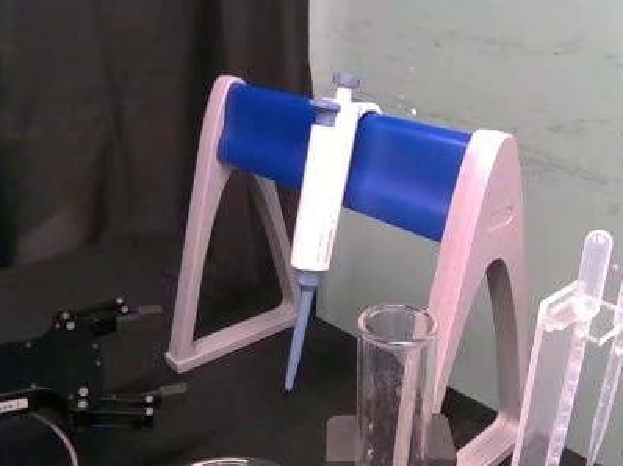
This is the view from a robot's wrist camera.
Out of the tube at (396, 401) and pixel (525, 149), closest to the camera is the tube at (396, 401).
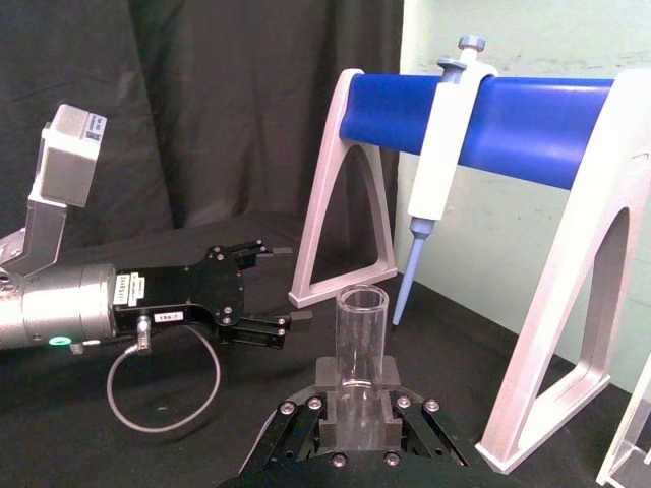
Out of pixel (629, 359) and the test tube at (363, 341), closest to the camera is the test tube at (363, 341).
